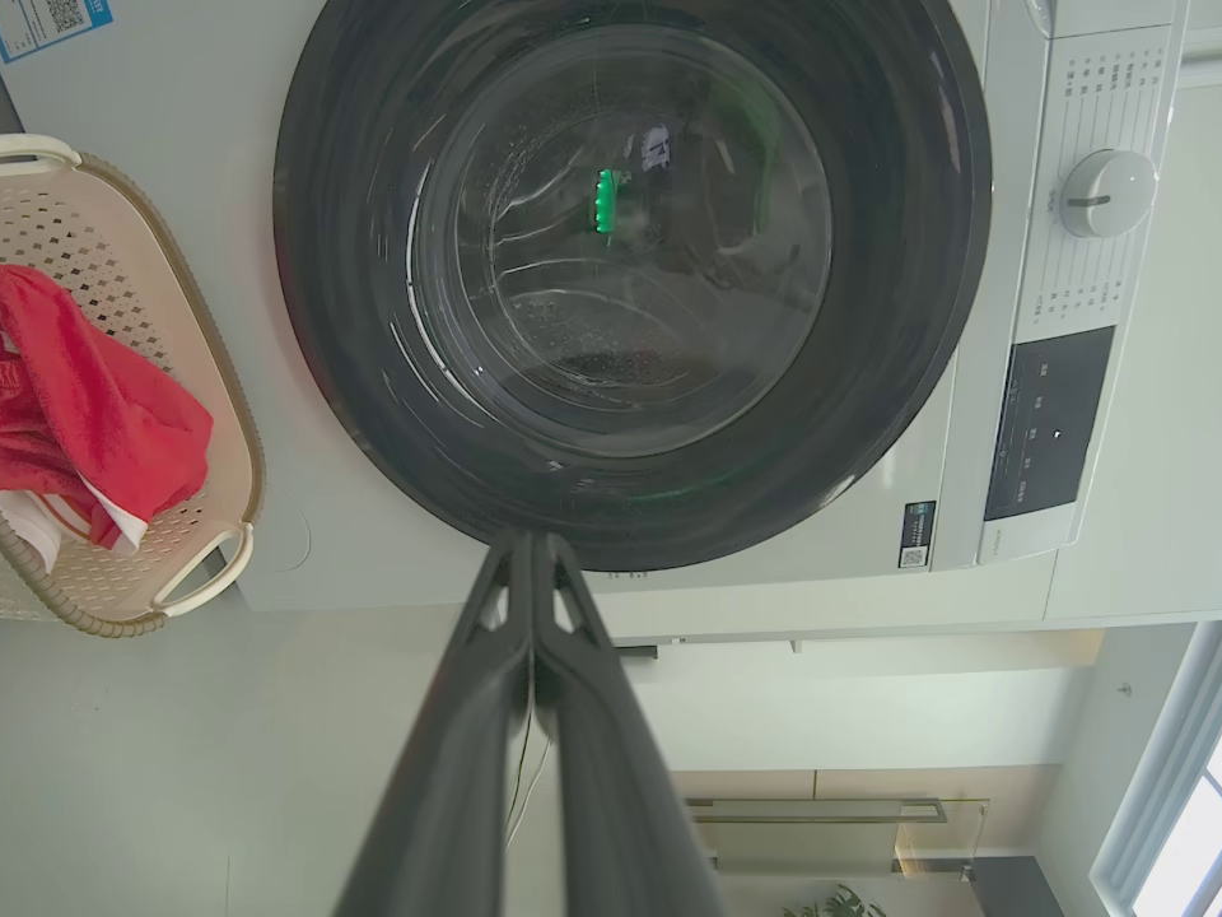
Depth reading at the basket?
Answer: The camera is 396 mm from the basket.
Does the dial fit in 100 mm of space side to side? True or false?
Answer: True.
